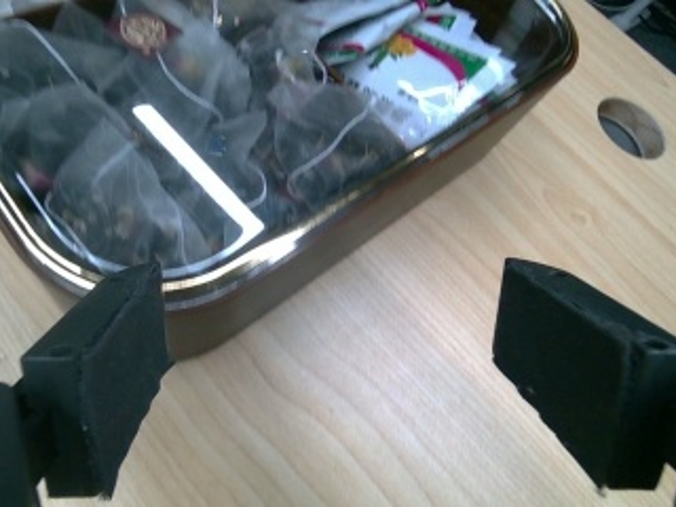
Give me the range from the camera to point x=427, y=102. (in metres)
0.198 metres.
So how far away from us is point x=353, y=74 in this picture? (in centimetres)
20.5 centimetres.
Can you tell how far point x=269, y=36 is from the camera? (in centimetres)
17.2 centimetres.
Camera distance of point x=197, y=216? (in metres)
0.135 metres.
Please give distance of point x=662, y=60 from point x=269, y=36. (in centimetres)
192.0 centimetres.
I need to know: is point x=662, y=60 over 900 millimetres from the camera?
Yes.
